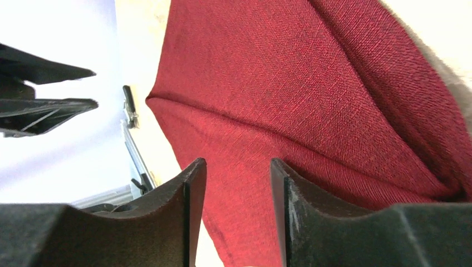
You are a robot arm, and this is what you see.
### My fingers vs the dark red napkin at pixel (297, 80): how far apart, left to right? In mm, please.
Best guess: 35 mm to the right.

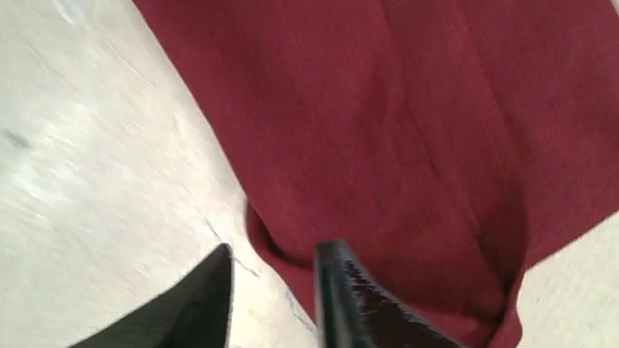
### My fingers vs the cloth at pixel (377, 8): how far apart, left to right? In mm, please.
Best guess: 33 mm to the right.

